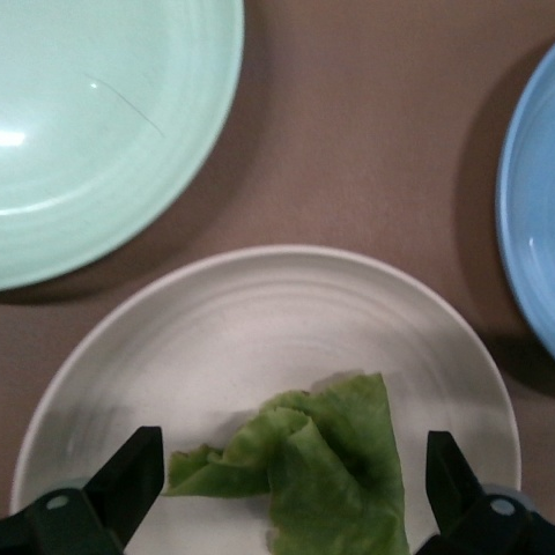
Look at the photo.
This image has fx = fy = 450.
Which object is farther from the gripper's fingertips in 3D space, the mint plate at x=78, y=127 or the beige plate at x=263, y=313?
the mint plate
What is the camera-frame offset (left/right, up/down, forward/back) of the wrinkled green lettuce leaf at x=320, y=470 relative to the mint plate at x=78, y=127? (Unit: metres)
0.093 meters right, 0.131 meters down, 0.001 meters back
